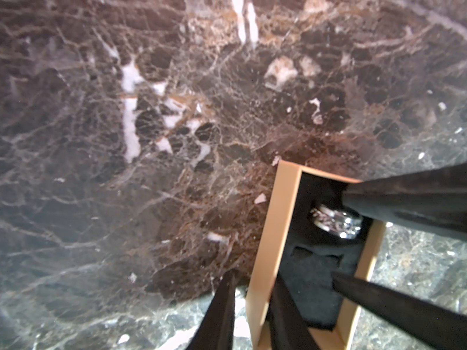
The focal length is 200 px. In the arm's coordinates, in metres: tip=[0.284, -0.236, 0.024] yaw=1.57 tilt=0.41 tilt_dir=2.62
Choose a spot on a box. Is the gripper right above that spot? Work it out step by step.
Box: pixel (277, 230)
Going straight down, the gripper lands at: (248, 277)
Offset right in the image ≈ 0.011 m
Offset up in the image ≈ 0.025 m
Image right, in the arm's axes = (cos(yaw), sin(yaw)) = (cos(1.57), sin(1.57)) = (0.001, 1.000)
Image up, in the arm's axes = (-sin(yaw), cos(yaw)) = (-1.000, 0.001)
Move = offset right × image right + offset up × image up = 0.011 × (0.001, 1.000) + 0.025 × (-1.000, 0.001) = (-0.025, 0.011) m
Goal = tip + move = (0.284, -0.236) + (-0.025, 0.011) = (0.259, -0.225) m
Distance to move = √((-0.025)² + 0.011²) = 0.027 m
Lined up (within 0.02 m)? 0.027 ≥ 0.02, so no
